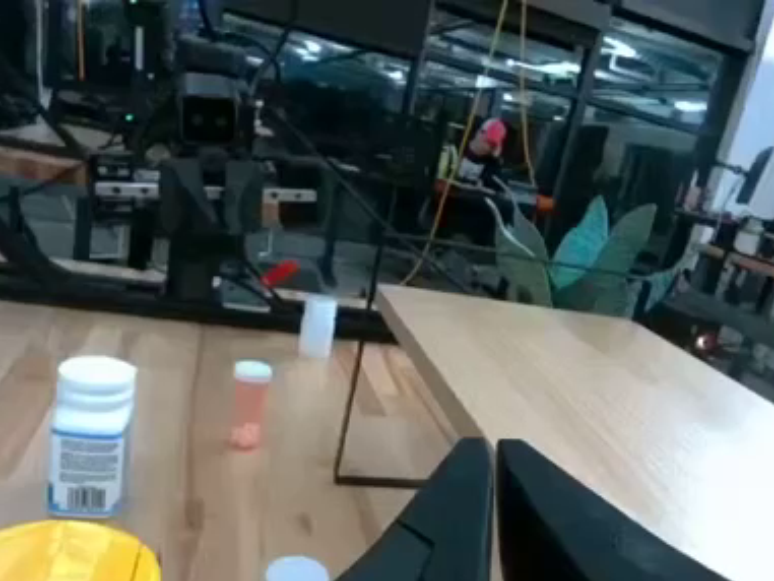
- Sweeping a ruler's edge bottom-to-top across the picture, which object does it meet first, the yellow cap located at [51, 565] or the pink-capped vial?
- The yellow cap
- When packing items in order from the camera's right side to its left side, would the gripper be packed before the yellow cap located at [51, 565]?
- Yes
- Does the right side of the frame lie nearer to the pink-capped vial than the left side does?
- No
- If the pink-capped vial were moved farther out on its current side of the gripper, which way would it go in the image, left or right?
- Left
